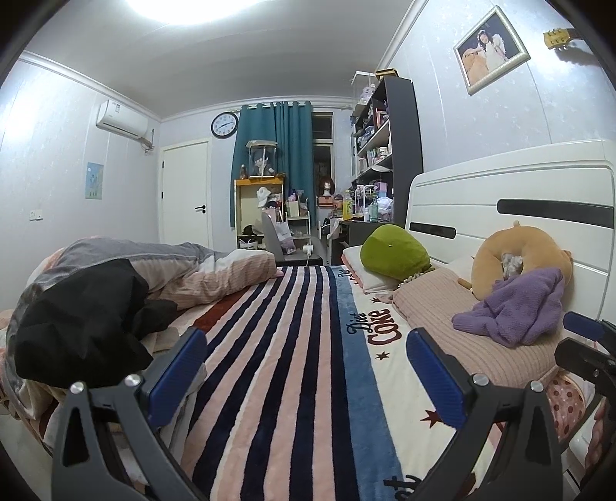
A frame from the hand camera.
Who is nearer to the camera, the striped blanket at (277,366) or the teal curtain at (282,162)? That's the striped blanket.
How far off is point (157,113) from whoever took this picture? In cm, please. Close to 268.5 centimetres.
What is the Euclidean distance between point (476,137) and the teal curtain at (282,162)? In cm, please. Roughly 258.8 centimetres.
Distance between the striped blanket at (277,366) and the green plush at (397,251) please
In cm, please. Roughly 72.3 centimetres in a straight line.
